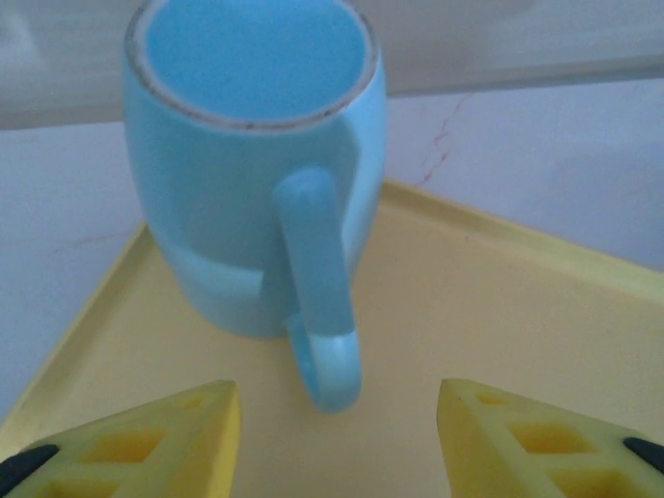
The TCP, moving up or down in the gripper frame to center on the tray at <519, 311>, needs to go 33 mm down.
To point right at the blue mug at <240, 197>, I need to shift 22 mm to the left and 43 mm up.
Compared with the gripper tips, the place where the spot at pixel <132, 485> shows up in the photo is lower.
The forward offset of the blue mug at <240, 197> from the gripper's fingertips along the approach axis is 18 mm.
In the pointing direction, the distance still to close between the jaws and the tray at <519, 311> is 84 mm.
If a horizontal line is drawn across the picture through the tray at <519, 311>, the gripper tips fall below it.
